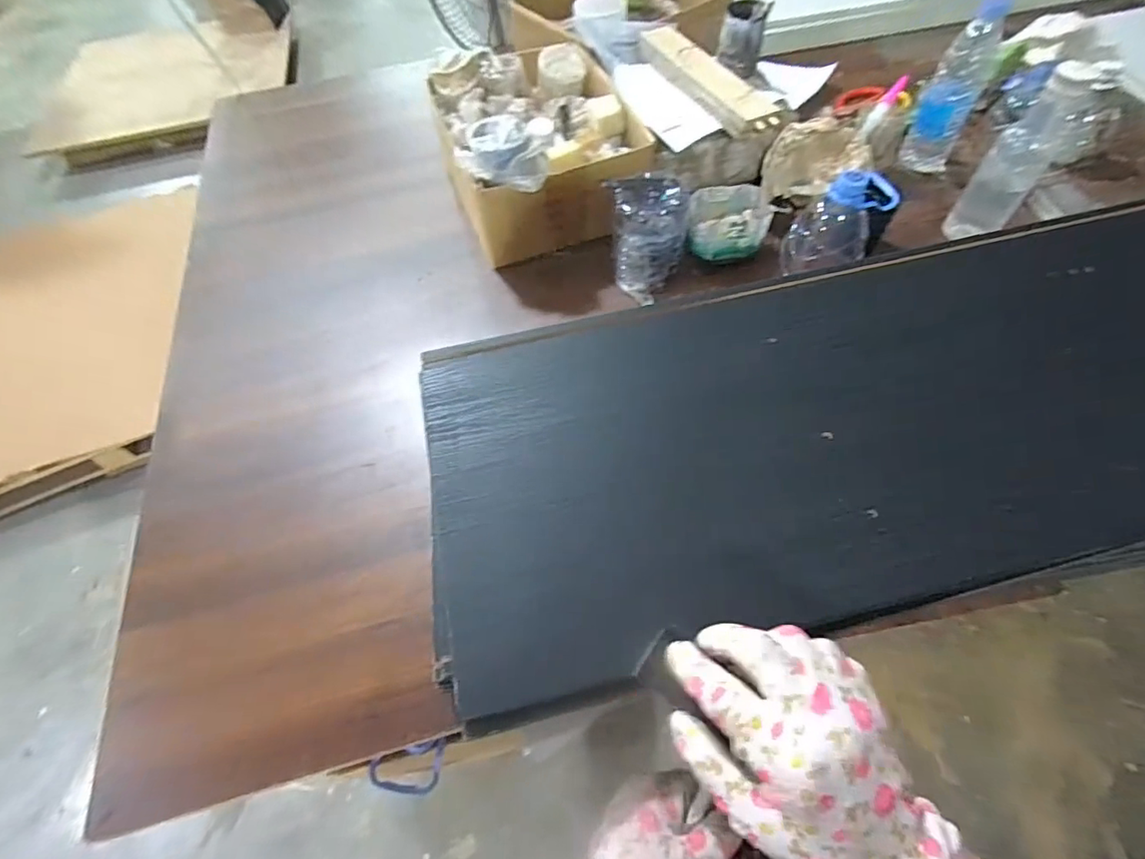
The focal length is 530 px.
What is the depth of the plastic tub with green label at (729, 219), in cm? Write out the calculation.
Edge pixels: (686, 216), (773, 215)
True size parallel to the image plane ≈ 11.5 cm
Size in the image = √((773 - 686)² + (216 - 215)²) = 87 px
Depth = focal length · true size / size in the image = 530 · 11.5 / 87 = 70.1 cm
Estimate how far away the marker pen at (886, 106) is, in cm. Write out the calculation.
Edge pixels: (907, 75), (860, 137)
True size parallel to the image plane ≈ 11.0 cm
Size in the image = √((907 - 860)² + (137 - 75)²) = 78 px
Depth = focal length · true size / size in the image = 530 · 11.0 / 78 = 74.7 cm
